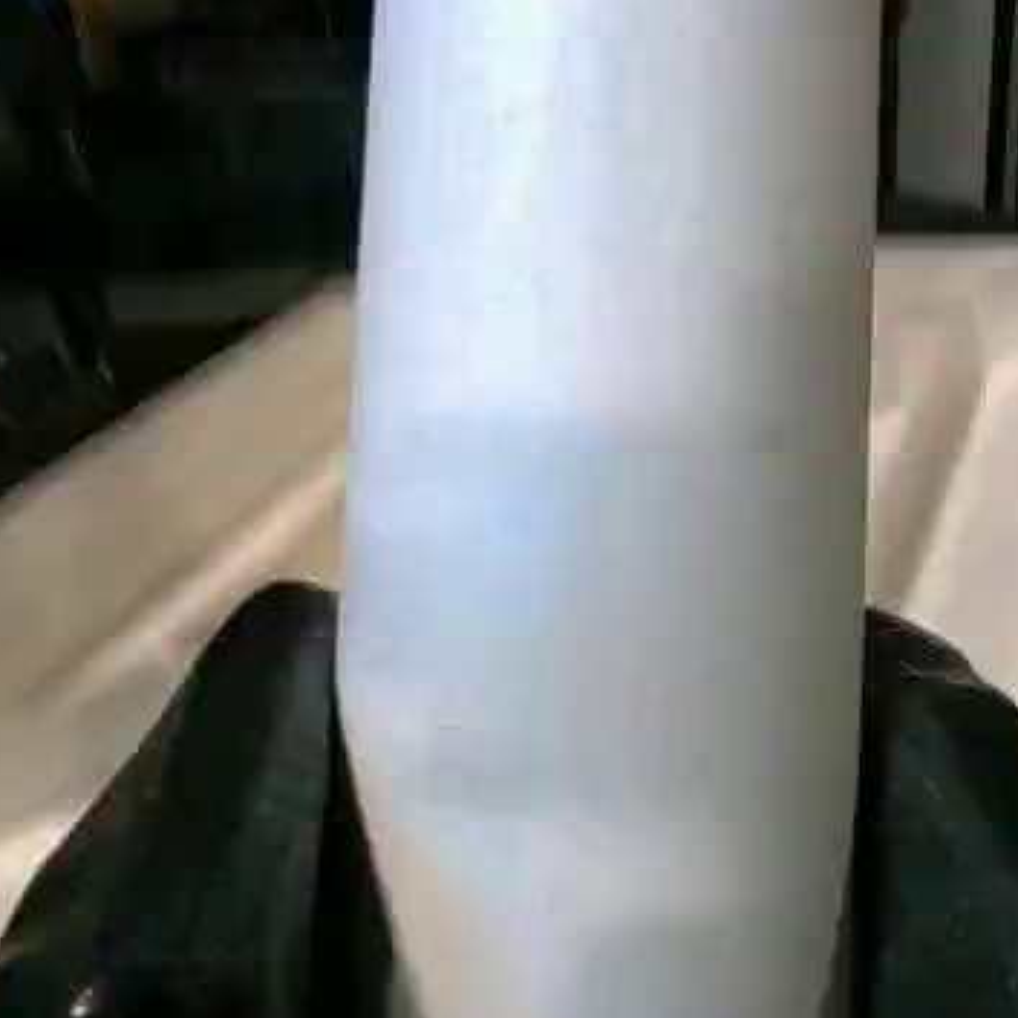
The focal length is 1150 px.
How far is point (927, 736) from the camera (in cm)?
7.7
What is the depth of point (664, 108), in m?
0.075
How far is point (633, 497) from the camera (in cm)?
7.4
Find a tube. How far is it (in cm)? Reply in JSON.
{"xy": [604, 653], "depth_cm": 7.4}
